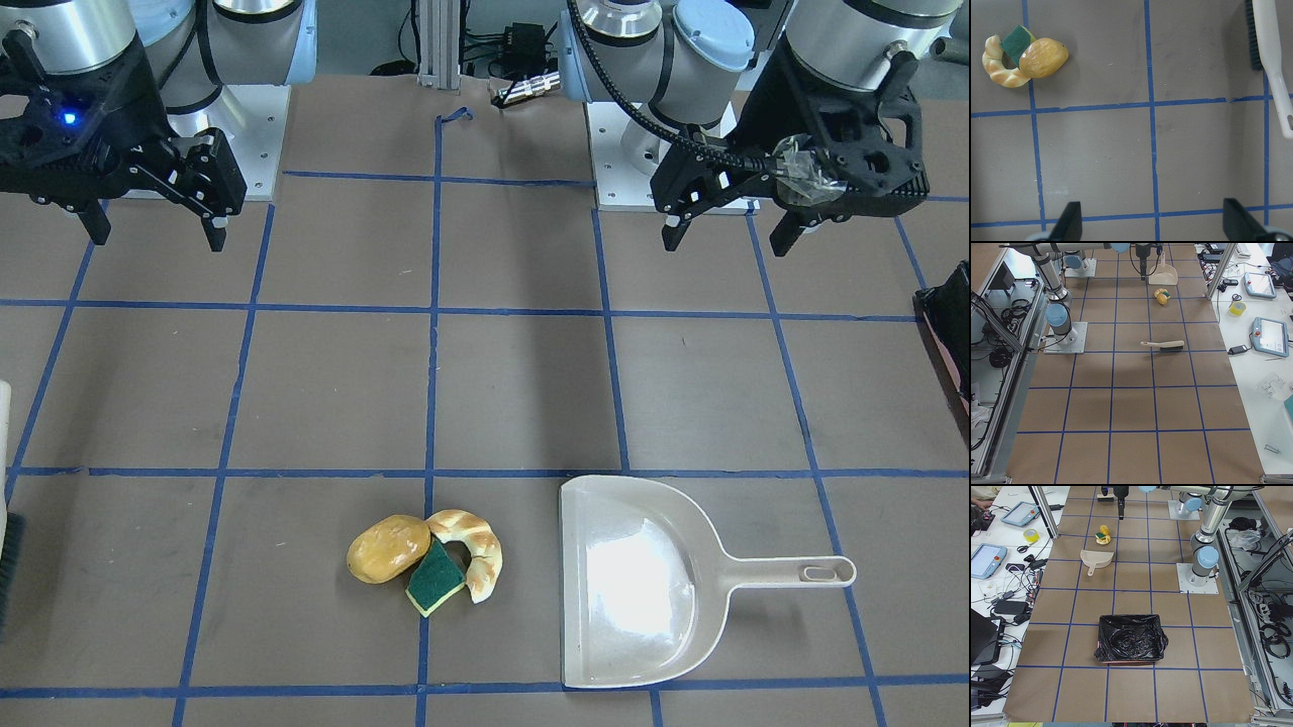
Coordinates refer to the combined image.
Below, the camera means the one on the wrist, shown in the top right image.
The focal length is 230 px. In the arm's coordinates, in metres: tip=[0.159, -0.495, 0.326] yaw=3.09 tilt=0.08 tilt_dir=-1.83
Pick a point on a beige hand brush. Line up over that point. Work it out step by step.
Beige hand brush: pixel (1272, 59)
Going straight down, the gripper lands at: (1137, 145)
Offset right in the image ≈ 0.247 m
Offset up in the image ≈ 0.159 m
Image right, in the arm's axes = (cos(yaw), sin(yaw)) = (cos(3.09), sin(3.09)) = (-0.999, 0.052)
Image up, in the arm's axes = (-sin(yaw), cos(yaw)) = (-0.052, -0.999)
Move = offset right × image right + offset up × image up = 0.247 × (-0.999, 0.052) + 0.159 × (-0.052, -0.999) = (-0.255, -0.146) m
Goal = tip + move = (0.159, -0.495) + (-0.255, -0.146) = (-0.096, -0.641) m
Length of the move = √((-0.255)² + (-0.146)²) = 0.294 m
Lined up to begin with (within 0.02 m)? 0.294 ≥ 0.02, so no
